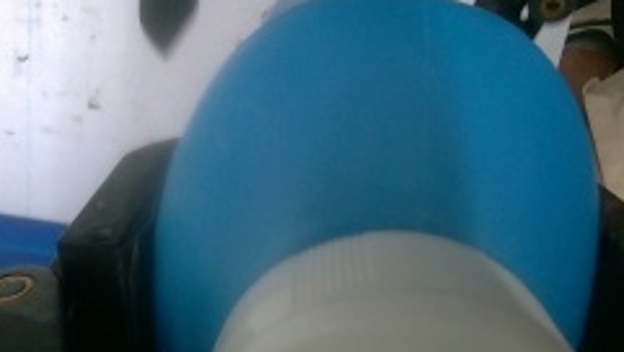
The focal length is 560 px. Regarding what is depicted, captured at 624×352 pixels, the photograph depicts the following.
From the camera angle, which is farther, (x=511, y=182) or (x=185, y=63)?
(x=185, y=63)

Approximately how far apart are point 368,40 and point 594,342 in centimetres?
5.6

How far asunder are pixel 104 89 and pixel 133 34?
37 mm

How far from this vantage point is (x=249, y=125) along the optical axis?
0.249ft

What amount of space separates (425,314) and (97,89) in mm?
308

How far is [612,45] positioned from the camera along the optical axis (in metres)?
0.526

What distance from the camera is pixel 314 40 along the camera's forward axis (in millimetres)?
79

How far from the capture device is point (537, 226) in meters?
0.076

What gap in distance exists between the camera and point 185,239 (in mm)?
77

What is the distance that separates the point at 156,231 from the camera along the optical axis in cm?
8.4

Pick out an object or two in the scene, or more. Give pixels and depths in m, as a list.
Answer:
- bottle (381, 130): 0.073 m

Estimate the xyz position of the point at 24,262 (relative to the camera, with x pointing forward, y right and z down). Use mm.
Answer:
(306, -161, 48)

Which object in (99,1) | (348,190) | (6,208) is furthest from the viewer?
(6,208)

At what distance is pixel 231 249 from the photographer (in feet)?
0.240

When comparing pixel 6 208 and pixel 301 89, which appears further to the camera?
pixel 6 208

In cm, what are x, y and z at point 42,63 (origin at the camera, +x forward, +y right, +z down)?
(31.7, -15.9, -6.6)

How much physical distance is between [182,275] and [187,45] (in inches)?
10.09

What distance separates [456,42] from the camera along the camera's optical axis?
0.079m
